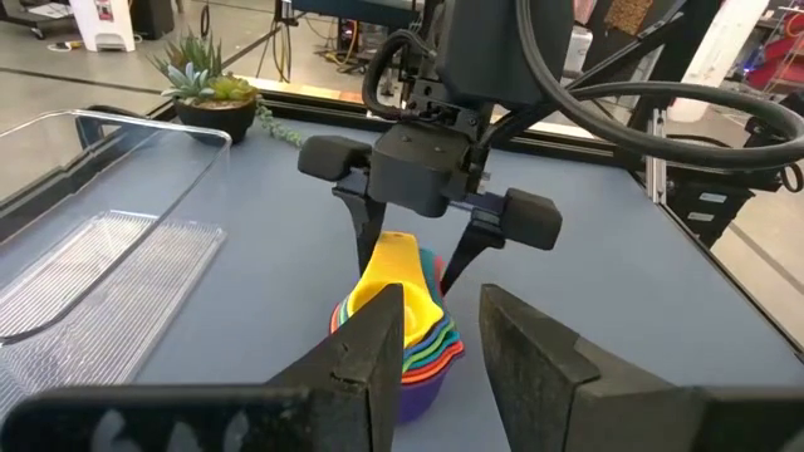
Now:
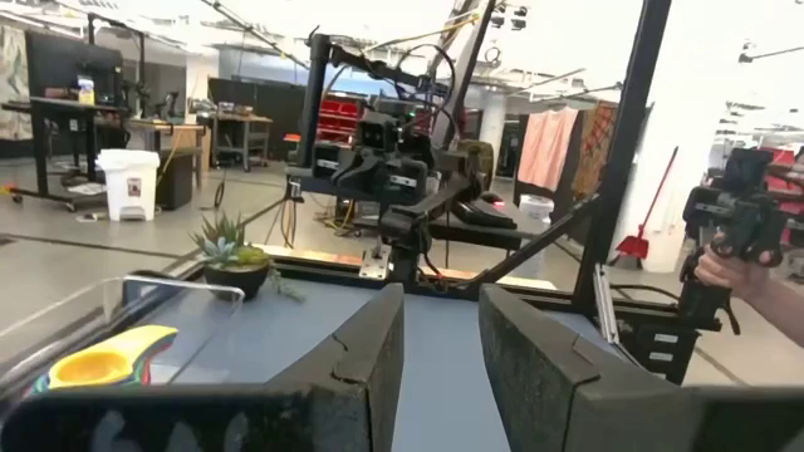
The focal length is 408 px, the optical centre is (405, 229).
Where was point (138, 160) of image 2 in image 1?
out of view
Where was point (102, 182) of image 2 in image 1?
[66, 2]
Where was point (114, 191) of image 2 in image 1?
[83, 14]
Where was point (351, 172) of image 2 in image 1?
out of view
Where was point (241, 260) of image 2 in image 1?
[219, 94]
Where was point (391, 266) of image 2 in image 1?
[404, 105]
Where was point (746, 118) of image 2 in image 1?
out of view
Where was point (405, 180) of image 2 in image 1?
out of view
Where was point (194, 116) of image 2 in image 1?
out of view
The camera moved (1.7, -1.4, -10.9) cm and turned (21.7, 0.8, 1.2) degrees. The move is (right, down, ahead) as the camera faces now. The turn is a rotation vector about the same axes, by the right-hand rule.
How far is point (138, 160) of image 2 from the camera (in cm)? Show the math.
In image 1: out of view, so can't triangulate
Depth ≈ 358.1 cm
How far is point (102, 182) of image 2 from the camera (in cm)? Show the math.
In image 1: (66, 2)
Lens distortion: small
Without the rotation = (66, 2) rotated by (-21.7, -0.8, -1.2) degrees = (94, 181)
Shift in x = 94 − 102 = -8 px, too small to triangulate
Depth ≈ 395.2 cm
